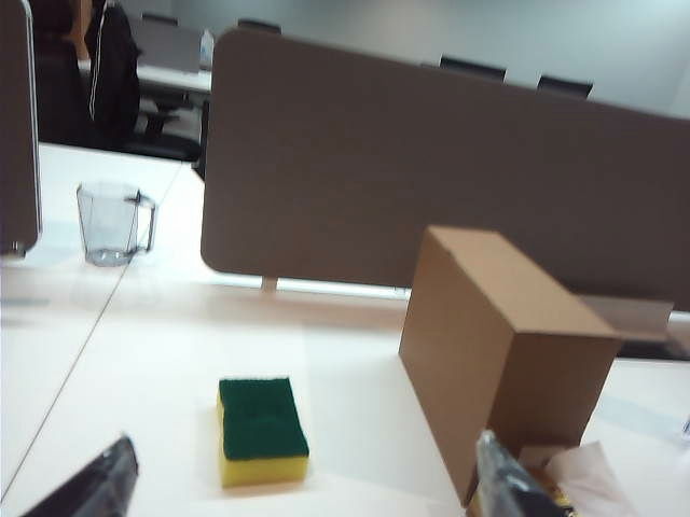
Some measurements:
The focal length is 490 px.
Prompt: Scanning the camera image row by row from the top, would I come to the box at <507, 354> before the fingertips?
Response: Yes.

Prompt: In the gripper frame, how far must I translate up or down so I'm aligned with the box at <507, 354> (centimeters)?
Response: The up/down offset of the box at <507, 354> from the tool axis, in the gripper frame, is 16.3 centimeters down.

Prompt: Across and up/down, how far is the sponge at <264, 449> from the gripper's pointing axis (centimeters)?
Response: Shift 6.6 centimeters to the left and 25.3 centimeters down.

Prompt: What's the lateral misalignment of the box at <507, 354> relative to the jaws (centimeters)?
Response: Around 12.2 centimeters to the right.

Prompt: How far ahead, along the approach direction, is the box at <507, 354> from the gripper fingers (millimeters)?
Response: Approx. 225 millimeters.

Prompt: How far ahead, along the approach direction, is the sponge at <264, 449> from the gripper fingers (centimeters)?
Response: Roughly 21.2 centimeters.

